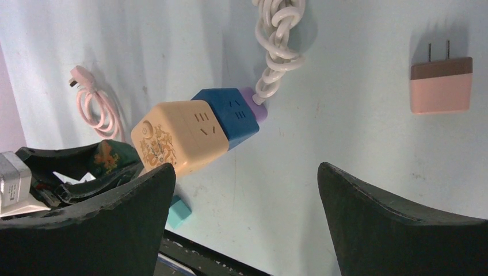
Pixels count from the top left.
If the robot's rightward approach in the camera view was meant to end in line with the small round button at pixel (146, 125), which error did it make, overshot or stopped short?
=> overshot
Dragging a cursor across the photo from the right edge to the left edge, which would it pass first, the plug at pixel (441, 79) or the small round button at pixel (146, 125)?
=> the plug
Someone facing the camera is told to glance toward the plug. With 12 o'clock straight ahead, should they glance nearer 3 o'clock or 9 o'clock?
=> 9 o'clock
